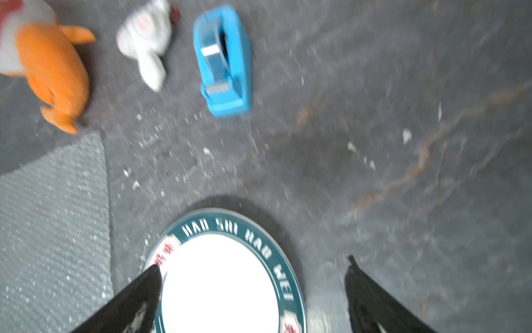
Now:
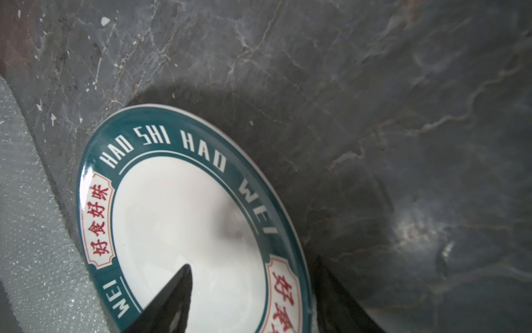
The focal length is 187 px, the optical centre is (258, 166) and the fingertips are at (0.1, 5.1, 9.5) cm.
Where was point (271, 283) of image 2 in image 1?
[282, 332]
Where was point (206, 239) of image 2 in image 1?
[240, 290]
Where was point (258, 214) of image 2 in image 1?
[283, 286]
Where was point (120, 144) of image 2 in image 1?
[200, 223]
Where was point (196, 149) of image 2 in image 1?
[253, 241]
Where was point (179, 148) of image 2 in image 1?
[241, 237]
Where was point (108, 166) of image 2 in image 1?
[183, 233]
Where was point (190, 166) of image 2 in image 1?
[245, 249]
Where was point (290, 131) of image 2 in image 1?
[303, 244]
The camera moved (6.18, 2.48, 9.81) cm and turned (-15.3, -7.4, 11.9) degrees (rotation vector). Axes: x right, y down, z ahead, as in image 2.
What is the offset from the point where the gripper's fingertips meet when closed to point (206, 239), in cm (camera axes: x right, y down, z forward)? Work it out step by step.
Match in image 1: (240, 290)
Lens distortion: small
Corrected for the turn = (240, 290) rotated by (15.3, 7.4, -11.9) degrees = (283, 227)
Shift in x = 283 − 206 = 77 px
Pixels from centre = 283 − 258 = 25 px
Depth = (focal length × move right − pixels from centre × move ahead) / shift = (187 × 6.18 − 25 × 9.81) / 77 = (1155.66 − 245.25) / 77 = 910.41 / 77 = 11.8 cm
Right of the camera ≈ -3.3 cm
Down from the camera ≈ 4.3 cm
Offset = (right, down, depth) − fingertips = (-3.3, 4.3, 11.8) − (0.1, 5.1, 9.5) = (-3.4, -0.8, 2.3) cm
Between the fingers? no
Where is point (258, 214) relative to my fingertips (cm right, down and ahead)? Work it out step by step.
Match in image 1: (283, 286)
Lens distortion: small
Corrected for the turn = (283, 286) rotated by (15.3, 7.4, -11.9) degrees = (321, 218)
Shift in x = 321 − 258 = 63 px
Pixels from centre = 321 − 258 = 63 px
Depth = (focal length × move right − pixels from centre × move ahead) / shift = (187 × 6.18 − 63 × 9.81) / 63 = (1155.66 − 618.03) / 63 = 537.63 / 63 = 8.5 cm
Right of the camera ≈ 0.0 cm
Down from the camera ≈ 2.0 cm
Offset = (right, down, depth) − fingertips = (0.0, 2.0, 8.5) − (0.1, 5.1, 9.5) = (-0.1, -3.1, -1.0) cm
Between the fingers? no
